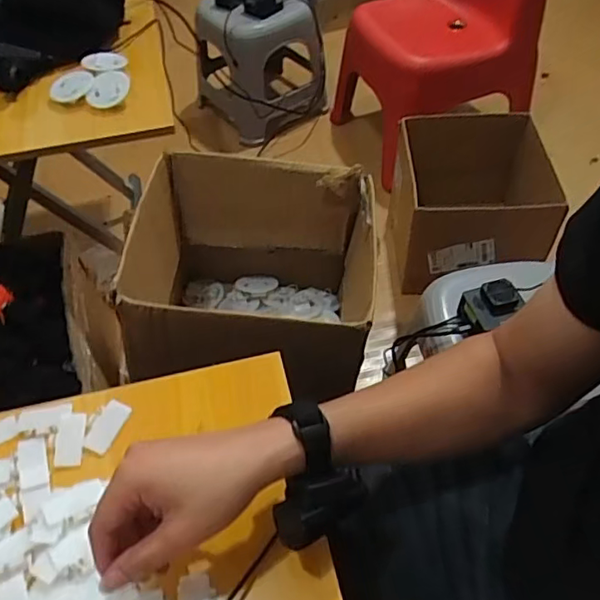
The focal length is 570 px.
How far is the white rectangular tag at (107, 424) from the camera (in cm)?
51.1
